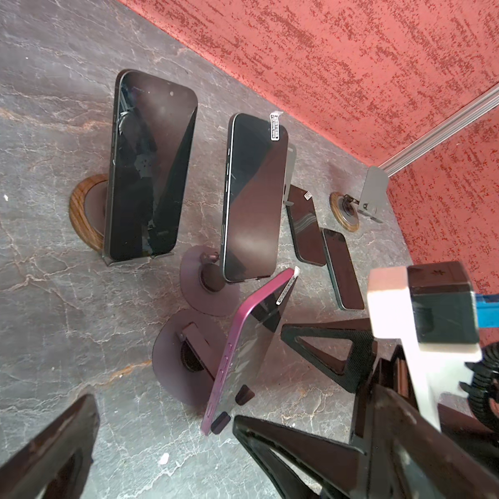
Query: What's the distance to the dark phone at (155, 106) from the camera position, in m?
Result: 0.224 m
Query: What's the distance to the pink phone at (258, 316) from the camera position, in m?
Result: 0.187 m
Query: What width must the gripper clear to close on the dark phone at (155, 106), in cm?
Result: 6.9 cm
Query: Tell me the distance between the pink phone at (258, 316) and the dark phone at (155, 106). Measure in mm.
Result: 171 mm
